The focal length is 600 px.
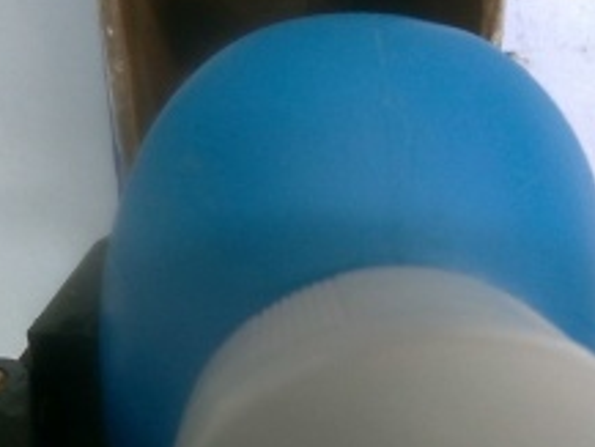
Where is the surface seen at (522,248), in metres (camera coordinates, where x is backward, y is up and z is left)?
(-0.085, -0.004, -0.031)

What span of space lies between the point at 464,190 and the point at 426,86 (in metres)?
0.017

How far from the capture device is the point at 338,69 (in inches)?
3.52

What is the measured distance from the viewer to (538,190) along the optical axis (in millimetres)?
89

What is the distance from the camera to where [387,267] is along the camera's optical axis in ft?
0.260

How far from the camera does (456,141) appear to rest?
0.087 meters

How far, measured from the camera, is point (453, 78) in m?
0.092

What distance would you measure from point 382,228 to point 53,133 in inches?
11.05

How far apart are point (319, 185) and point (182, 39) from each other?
240mm

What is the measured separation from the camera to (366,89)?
8.8cm

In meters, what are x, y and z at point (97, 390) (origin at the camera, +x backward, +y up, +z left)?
(-0.093, -0.027, 0.032)

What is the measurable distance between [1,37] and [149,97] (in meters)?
0.170

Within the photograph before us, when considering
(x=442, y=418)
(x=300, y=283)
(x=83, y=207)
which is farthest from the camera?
(x=83, y=207)

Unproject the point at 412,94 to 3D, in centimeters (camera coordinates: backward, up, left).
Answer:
(-8.8, 1.9, -1.6)

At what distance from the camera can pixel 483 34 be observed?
15.8cm

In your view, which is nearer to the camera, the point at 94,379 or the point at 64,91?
the point at 94,379

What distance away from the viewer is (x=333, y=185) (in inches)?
3.22

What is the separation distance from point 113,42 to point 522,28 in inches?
9.54

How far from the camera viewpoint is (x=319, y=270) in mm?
79

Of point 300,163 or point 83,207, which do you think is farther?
point 83,207

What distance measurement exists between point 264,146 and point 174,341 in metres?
0.030

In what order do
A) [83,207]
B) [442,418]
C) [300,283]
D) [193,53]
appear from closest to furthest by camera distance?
[442,418]
[300,283]
[193,53]
[83,207]
